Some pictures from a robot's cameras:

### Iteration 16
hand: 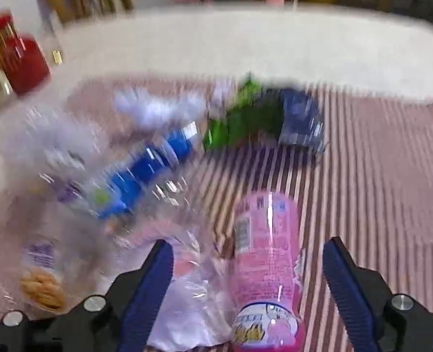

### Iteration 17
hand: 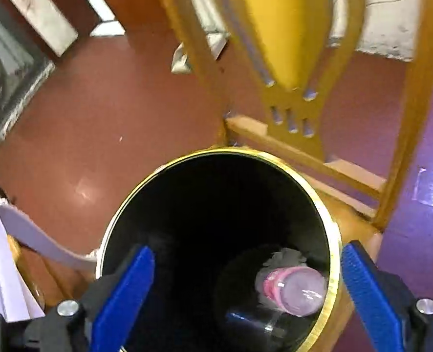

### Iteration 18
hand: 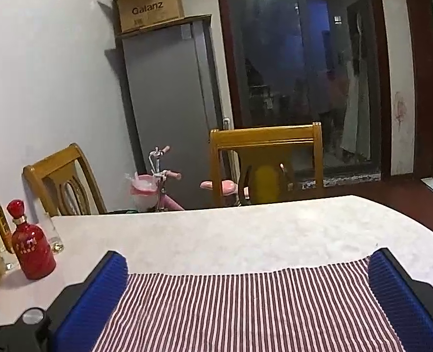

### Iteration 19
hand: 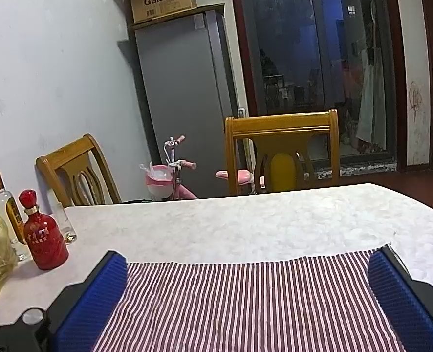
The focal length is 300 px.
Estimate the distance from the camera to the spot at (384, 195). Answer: 72.1 cm or so.
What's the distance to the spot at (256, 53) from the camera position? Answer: Approximately 255.1 cm.
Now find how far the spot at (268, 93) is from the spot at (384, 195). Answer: Straight line: 216.1 cm.
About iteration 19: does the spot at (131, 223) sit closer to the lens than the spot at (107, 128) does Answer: yes
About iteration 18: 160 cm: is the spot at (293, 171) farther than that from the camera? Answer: no
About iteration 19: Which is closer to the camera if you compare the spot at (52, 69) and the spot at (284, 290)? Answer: The spot at (284, 290) is closest.
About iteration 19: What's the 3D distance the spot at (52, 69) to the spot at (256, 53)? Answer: Straight line: 189.5 cm.
